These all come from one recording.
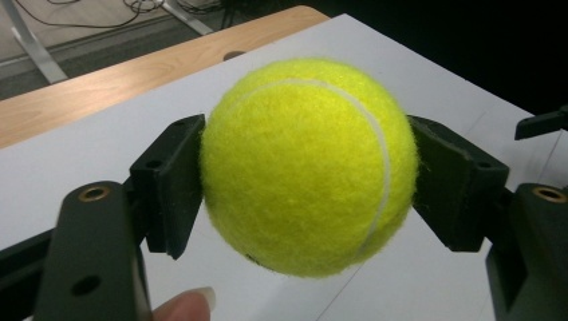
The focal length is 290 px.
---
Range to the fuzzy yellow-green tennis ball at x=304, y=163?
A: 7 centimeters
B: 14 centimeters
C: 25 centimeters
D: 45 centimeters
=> A
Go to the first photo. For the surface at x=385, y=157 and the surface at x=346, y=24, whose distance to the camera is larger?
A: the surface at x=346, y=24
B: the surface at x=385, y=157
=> A
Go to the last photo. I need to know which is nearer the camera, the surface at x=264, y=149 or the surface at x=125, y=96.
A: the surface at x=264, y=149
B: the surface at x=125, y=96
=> A
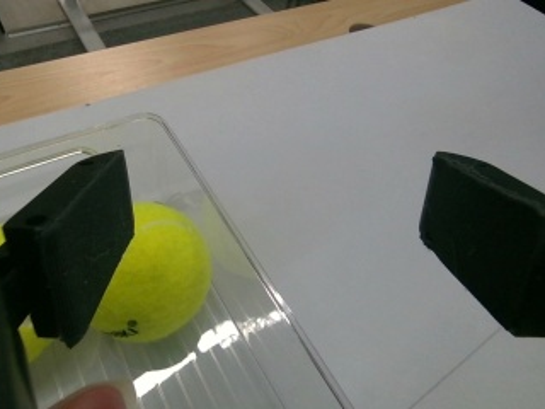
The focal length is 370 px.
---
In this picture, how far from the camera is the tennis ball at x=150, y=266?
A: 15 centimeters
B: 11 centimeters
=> A
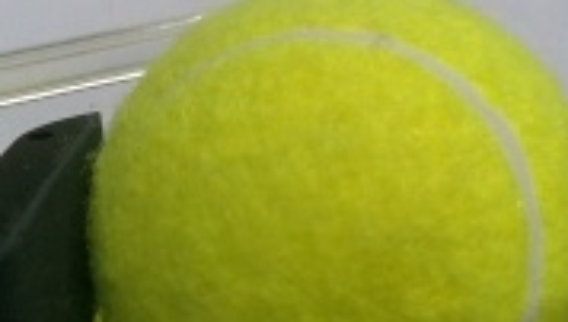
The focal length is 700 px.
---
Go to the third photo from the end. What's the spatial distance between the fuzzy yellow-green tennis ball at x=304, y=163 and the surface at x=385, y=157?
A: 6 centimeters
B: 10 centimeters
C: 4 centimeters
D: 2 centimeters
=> D
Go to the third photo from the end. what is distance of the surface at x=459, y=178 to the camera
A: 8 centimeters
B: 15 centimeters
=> A
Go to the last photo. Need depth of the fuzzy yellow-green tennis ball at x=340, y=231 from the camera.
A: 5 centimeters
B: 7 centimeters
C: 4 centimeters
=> B
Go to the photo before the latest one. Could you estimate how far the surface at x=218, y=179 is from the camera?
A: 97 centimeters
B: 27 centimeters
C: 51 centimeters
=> B
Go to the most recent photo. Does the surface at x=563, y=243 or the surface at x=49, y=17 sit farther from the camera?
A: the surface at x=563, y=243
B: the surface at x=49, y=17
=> B
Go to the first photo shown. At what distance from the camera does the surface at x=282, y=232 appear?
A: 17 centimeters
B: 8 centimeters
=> B
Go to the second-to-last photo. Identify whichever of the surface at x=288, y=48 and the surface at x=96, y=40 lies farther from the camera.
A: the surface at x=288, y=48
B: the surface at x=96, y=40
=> B
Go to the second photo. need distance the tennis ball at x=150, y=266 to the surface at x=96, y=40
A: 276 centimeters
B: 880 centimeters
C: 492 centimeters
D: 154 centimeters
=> D
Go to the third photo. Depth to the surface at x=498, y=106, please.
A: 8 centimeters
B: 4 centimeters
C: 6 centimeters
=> A
